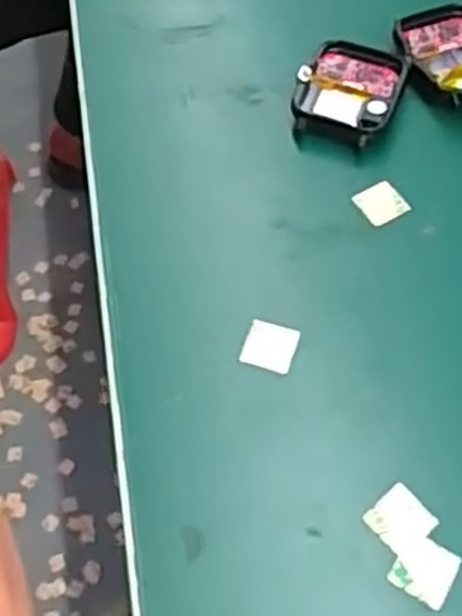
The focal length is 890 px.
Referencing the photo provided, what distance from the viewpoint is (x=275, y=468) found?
0.263 meters

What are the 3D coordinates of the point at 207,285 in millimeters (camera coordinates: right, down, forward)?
(-8, -7, 294)

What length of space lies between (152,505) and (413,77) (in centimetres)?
18.5

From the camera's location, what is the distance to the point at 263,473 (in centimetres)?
26.2

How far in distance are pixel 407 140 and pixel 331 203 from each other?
0.041 metres

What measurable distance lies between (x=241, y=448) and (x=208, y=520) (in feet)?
0.074

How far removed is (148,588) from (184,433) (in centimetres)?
4.4

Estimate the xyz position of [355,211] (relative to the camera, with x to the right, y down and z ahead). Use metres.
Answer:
(0.044, -0.034, 0.309)

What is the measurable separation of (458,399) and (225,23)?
186mm

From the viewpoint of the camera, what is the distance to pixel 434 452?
264mm

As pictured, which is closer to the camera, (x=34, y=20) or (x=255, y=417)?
(x=255, y=417)

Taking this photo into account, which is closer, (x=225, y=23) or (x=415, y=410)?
(x=415, y=410)

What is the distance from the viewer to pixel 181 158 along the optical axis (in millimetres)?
320

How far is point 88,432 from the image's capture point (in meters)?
1.045

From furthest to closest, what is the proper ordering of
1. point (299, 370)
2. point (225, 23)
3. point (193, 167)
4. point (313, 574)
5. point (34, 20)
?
point (34, 20) > point (225, 23) > point (193, 167) > point (299, 370) > point (313, 574)

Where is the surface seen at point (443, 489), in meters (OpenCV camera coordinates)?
(0.061, 0.052, 0.258)

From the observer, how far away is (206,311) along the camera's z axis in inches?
11.36

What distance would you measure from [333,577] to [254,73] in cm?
19.1

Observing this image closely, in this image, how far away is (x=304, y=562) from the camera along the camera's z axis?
0.250m

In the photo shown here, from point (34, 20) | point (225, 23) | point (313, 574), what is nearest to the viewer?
point (313, 574)

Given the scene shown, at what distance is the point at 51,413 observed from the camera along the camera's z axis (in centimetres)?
106.3

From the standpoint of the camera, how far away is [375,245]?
30.2 centimetres

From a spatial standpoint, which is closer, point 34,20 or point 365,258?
point 365,258
